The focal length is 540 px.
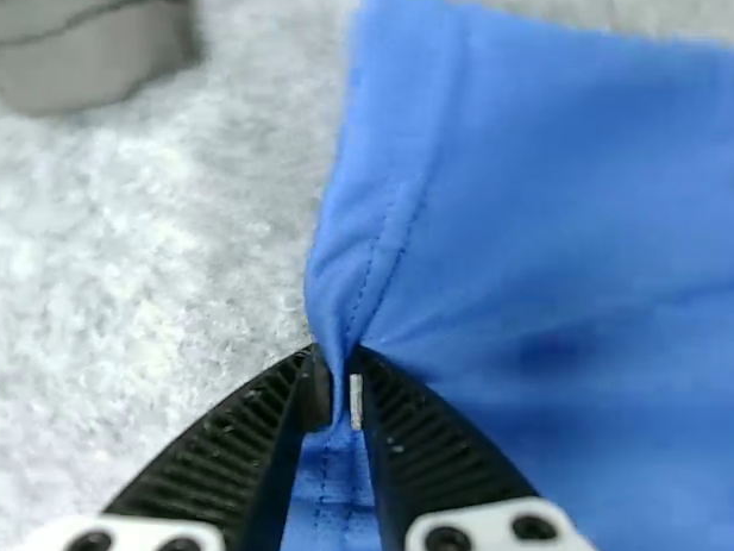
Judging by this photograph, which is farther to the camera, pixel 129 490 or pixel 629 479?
pixel 629 479

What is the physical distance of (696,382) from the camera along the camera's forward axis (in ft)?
0.41

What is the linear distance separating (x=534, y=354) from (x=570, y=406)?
0.049ft

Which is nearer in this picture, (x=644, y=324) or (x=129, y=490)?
(x=129, y=490)

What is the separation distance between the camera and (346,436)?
0.13 meters

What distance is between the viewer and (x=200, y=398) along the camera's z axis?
0.16 metres

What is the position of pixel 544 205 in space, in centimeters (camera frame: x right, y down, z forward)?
(3.9, -1.5, 12.0)

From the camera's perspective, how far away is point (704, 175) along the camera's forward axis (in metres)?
0.12

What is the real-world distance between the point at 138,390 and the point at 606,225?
13.4 cm

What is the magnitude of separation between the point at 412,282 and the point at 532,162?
1.46 inches

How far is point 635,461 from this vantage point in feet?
0.42

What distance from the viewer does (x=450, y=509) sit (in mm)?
81

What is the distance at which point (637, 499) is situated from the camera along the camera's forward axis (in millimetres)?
129

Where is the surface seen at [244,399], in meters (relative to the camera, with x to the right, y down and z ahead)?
(-0.025, 0.025, 0.109)

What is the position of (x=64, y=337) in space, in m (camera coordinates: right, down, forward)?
(-0.088, 0.018, 0.156)

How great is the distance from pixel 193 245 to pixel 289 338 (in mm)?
37

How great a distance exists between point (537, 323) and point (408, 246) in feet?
0.12

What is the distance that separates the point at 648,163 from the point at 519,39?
0.123 ft

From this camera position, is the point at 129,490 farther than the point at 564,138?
No

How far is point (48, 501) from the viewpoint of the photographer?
0.17 metres

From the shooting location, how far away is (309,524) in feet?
0.44
